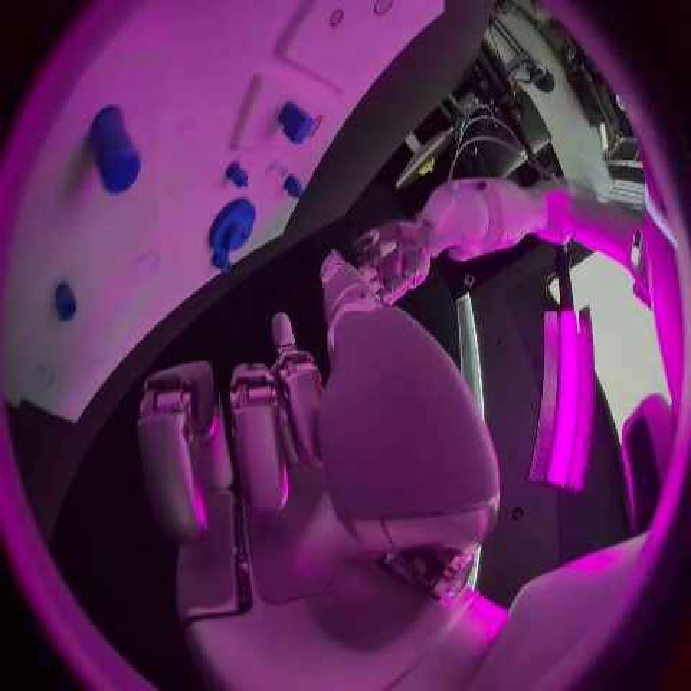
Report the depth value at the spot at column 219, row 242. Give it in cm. 17.6
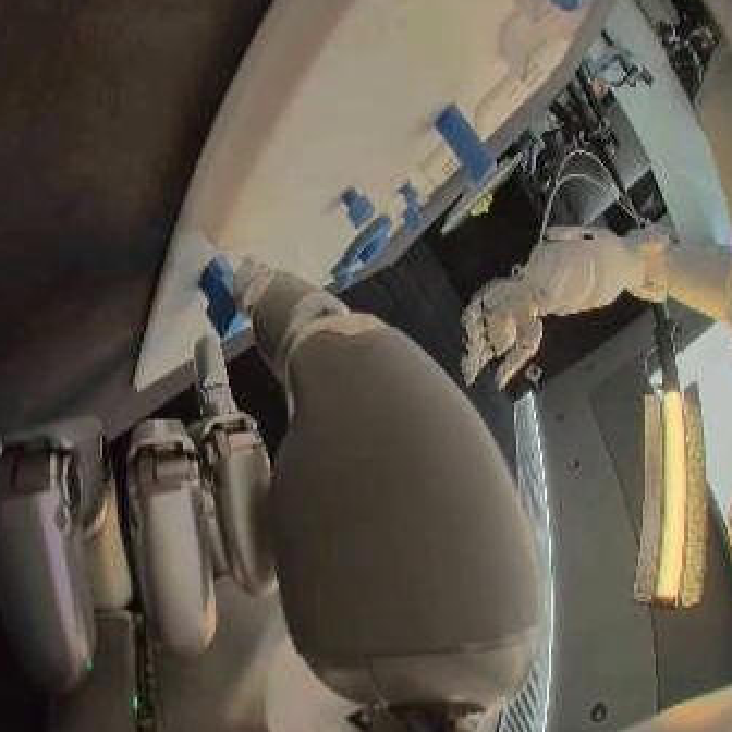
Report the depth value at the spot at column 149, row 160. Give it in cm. 5.7
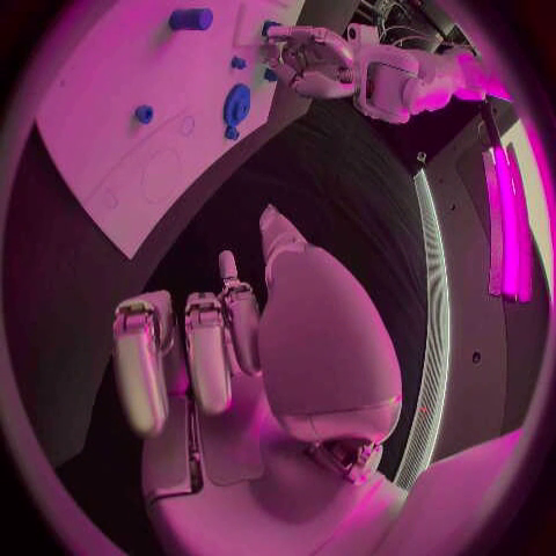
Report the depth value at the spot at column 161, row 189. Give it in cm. 16.9
